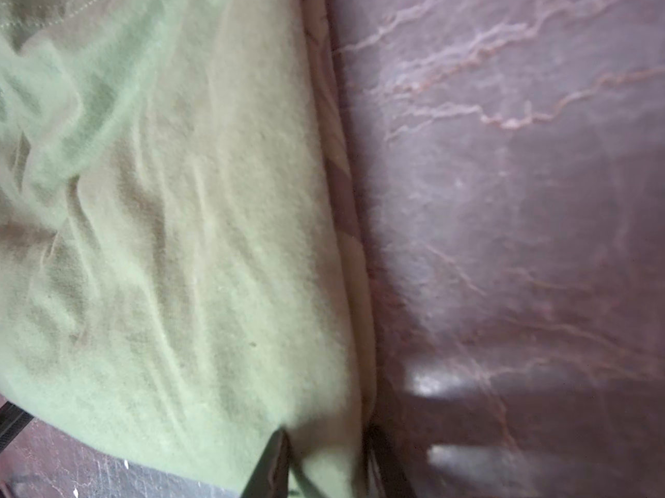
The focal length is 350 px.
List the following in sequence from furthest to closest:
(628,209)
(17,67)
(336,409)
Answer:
1. (17,67)
2. (336,409)
3. (628,209)

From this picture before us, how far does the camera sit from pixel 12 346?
164 mm

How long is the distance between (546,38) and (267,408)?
0.331 feet

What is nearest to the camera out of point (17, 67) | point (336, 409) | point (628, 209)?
point (628, 209)

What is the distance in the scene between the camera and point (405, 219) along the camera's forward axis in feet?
0.28

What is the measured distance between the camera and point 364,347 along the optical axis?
91mm

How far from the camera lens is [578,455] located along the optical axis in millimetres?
69

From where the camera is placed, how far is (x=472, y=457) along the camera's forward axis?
8.0 centimetres

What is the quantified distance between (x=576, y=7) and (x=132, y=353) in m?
0.14

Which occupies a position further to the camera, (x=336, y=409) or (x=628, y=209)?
(x=336, y=409)

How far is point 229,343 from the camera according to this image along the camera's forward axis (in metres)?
0.10

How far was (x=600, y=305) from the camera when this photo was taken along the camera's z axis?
65 millimetres

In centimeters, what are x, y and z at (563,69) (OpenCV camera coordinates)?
(4.3, -3.1, 6.7)

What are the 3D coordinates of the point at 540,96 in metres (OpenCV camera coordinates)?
(0.040, -0.028, 0.069)

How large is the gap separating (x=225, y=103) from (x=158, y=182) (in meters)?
0.04

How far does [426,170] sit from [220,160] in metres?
0.05

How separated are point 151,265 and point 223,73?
0.196ft

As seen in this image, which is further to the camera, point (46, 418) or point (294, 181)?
point (46, 418)

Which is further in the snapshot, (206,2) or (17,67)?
(17,67)

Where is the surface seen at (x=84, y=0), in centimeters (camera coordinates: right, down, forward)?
(-9.8, -9.2, 13.4)

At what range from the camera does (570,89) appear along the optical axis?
0.07m

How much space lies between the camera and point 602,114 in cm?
6.4

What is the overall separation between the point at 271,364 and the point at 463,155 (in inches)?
2.65
